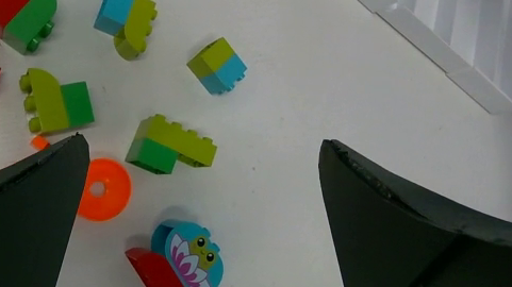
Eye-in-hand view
Considering only the image's vertical axis, to reach the small green lego at (148, 154), which way does the orange disc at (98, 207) need to move?
Answer:
up
Robot gripper fingers open to 4 centimeters: is the small green lego at (148, 154) narrow enough to fit between them?
Answer:
yes
